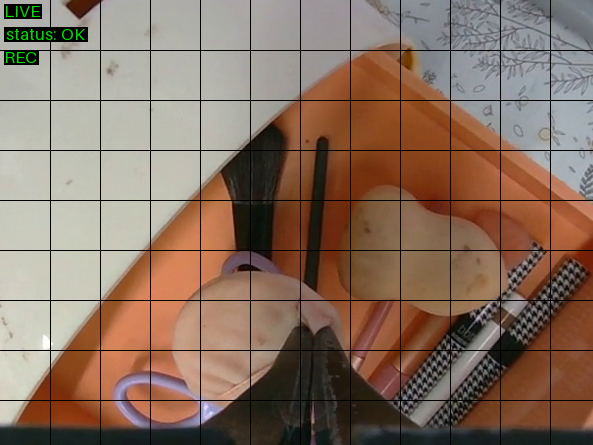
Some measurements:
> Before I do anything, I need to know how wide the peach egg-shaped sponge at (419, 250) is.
31 millimeters.
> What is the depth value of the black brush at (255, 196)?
184 millimeters.
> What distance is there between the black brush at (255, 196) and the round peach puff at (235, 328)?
59 millimeters.
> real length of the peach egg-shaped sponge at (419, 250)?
54 millimeters.
